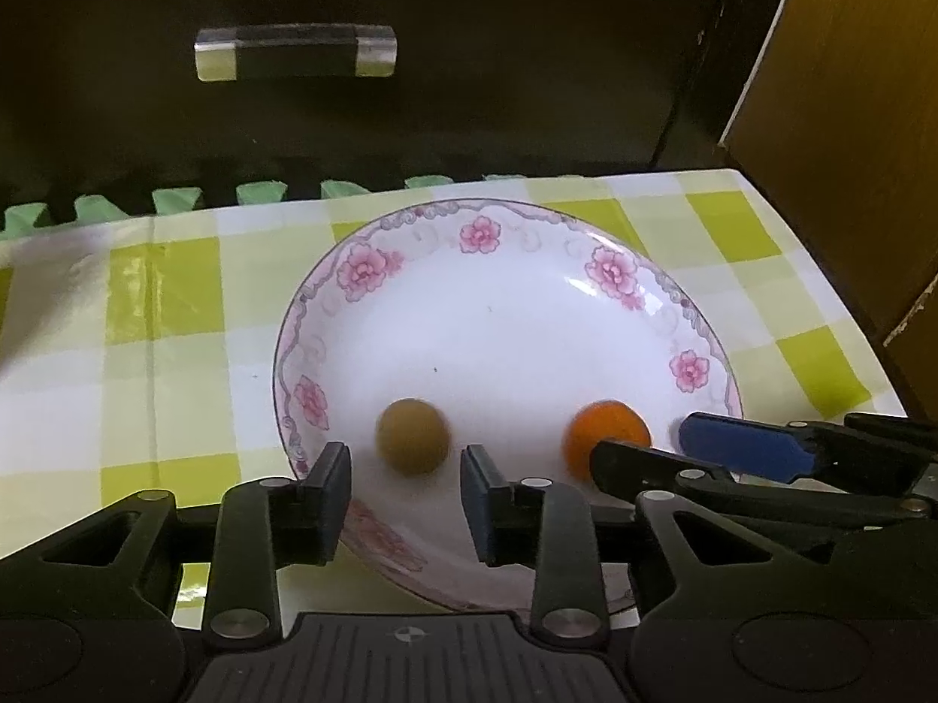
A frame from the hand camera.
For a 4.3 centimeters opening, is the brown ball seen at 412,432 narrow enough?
Yes
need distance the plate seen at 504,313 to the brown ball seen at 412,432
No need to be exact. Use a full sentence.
In the real scene, the plate seen at 504,313 and the brown ball seen at 412,432 are separated by 8 centimeters, point to point.
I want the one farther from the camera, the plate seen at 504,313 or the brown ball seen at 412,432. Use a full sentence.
Between the plate seen at 504,313 and the brown ball seen at 412,432, the greater distance from the camera belongs to the plate.
